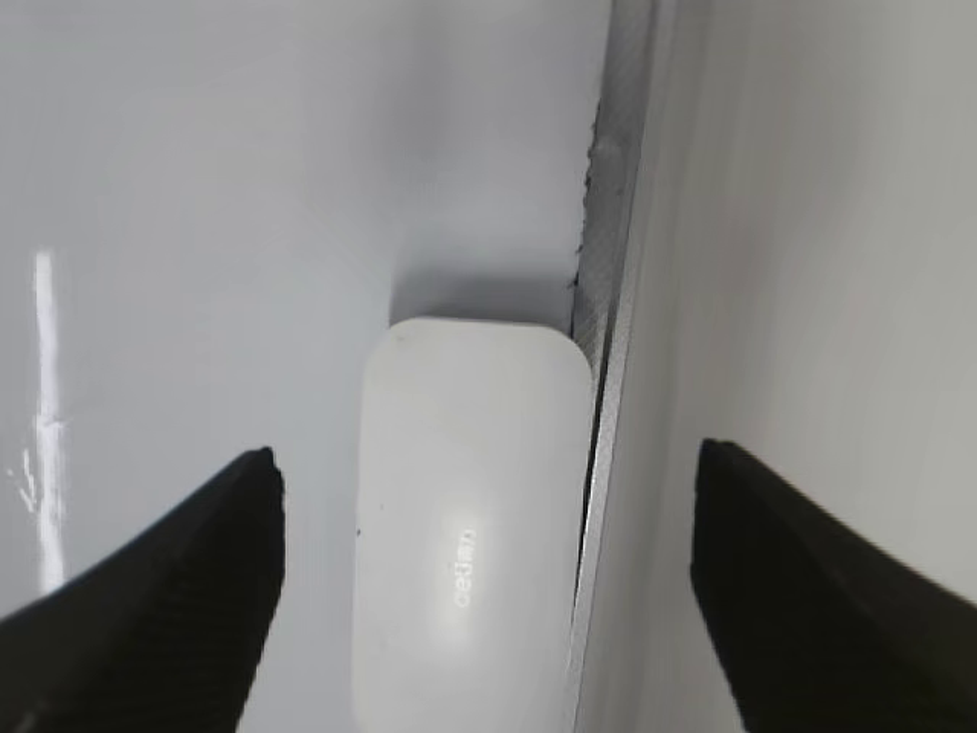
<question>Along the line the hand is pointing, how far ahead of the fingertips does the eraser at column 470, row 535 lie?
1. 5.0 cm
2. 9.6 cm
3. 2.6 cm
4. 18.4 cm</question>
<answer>2</answer>
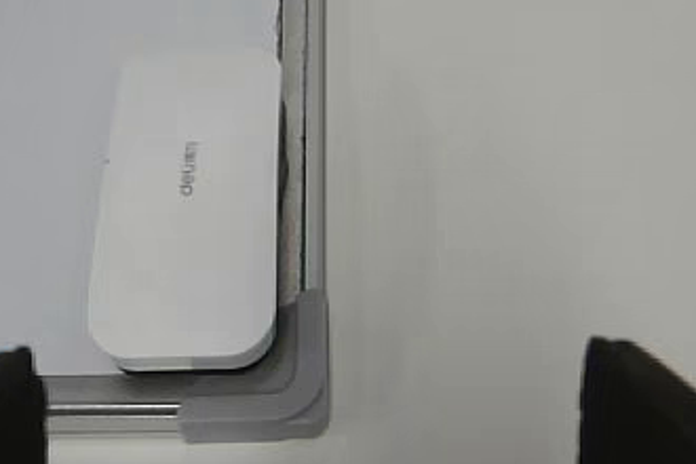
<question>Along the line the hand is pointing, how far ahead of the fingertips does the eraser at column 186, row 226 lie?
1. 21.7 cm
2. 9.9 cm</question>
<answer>1</answer>
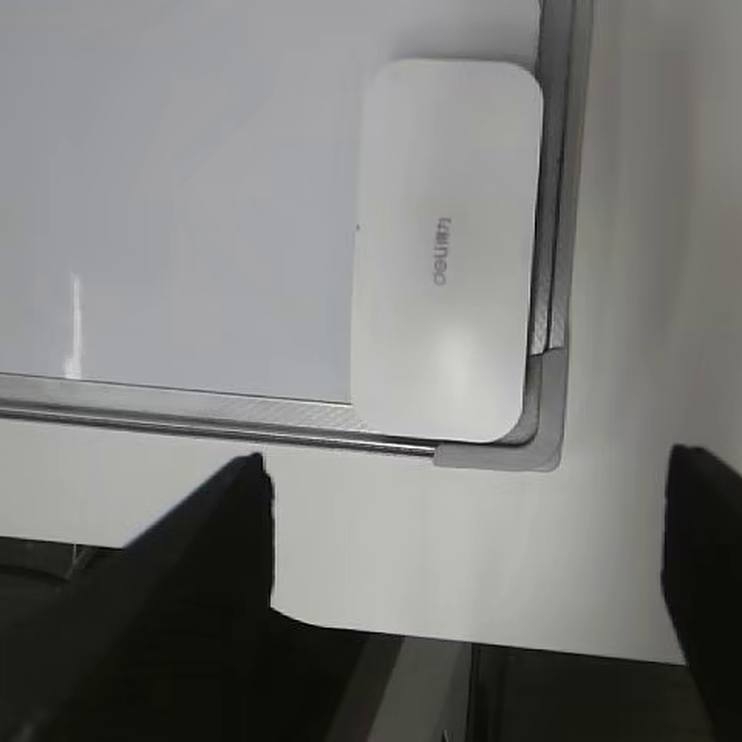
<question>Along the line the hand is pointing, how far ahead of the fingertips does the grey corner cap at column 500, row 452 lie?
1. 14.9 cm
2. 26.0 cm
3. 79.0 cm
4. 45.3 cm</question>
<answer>1</answer>
